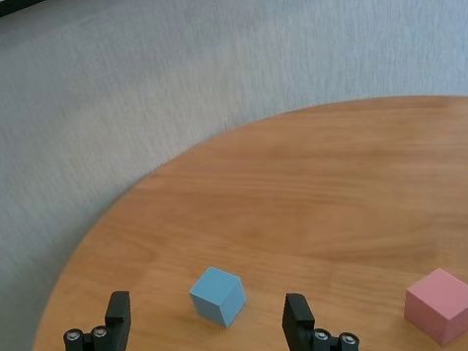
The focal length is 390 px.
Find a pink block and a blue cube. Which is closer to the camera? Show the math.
Pink block: pixel (442, 305), depth ≈ 23.9 cm
Blue cube: pixel (217, 295), depth ≈ 29.7 cm
Comparison: 23.9 < 29.7
Closer to the camera: pink block
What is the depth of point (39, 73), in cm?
41.9
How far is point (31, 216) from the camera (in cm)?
47.4
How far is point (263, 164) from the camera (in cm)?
47.6
